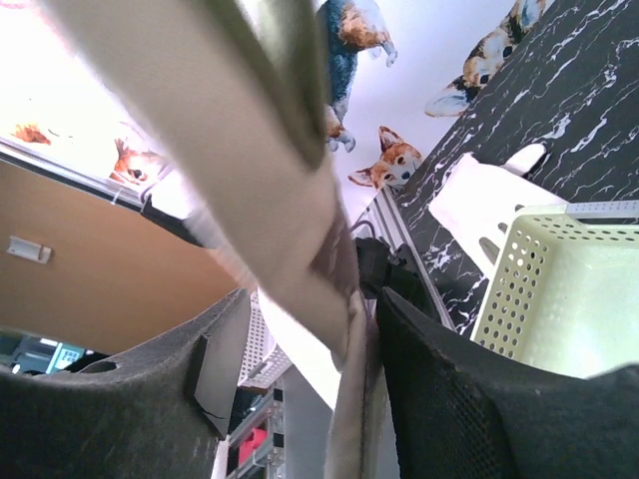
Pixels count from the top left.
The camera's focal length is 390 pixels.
Prompt: Okay, how far behind the surface at 528,352 does the surface at 117,169 sit in mm? Reply in plain English.
Response: Subtracting the depth of the surface at 528,352 from that of the surface at 117,169 gives 372 mm.

Prompt: Which is closer to the camera if you compare the surface at 41,234 and the surface at 108,166? Reply in plain English.
Response: Comparing the surface at 41,234 with the surface at 108,166, the nearer to the camera is the surface at 108,166.

Prompt: what is distance of the surface at 619,310 to the camera
In mm, please. Reply in plain English.
Response: The surface at 619,310 appears at a camera distance of 392 mm.

